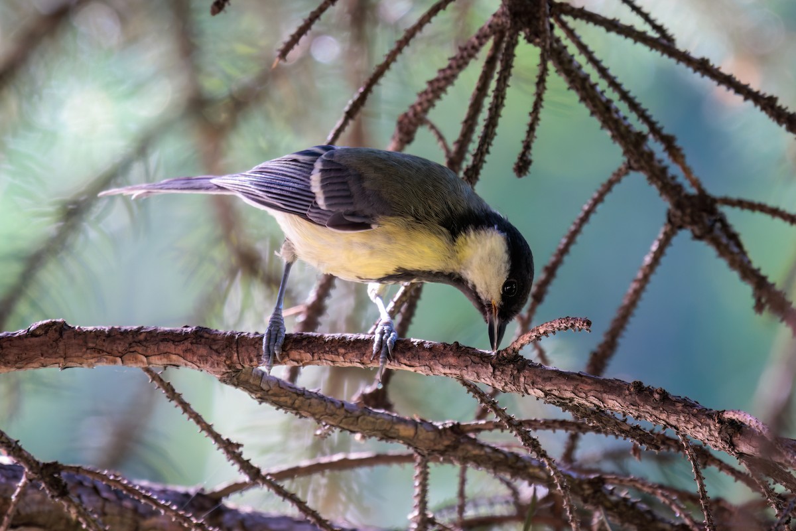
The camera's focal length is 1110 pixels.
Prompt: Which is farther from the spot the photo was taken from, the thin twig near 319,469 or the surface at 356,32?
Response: The surface at 356,32 is more distant.

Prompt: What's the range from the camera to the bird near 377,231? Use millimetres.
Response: About 338 millimetres.

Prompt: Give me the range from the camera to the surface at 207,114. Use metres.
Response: It's about 0.386 metres away.

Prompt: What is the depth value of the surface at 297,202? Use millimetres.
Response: Its depth is about 363 millimetres.

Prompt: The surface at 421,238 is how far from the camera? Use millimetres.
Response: Estimated at 337 millimetres.

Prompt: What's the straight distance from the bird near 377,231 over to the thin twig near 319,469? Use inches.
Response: Looks like 2.9 inches.

